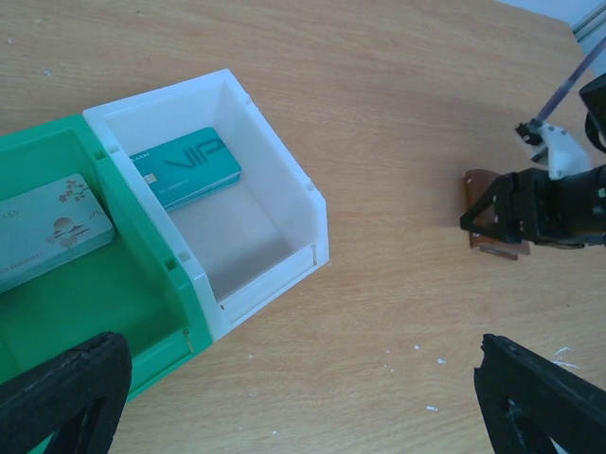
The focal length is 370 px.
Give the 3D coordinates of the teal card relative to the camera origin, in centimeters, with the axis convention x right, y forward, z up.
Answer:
(-9.6, 33.0, 5.2)
